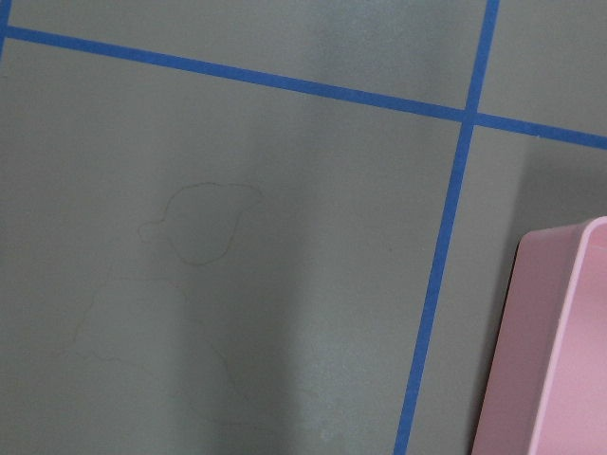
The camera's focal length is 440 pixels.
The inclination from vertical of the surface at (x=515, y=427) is 7 degrees.
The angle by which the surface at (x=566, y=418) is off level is 0 degrees.
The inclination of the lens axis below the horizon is 87 degrees.
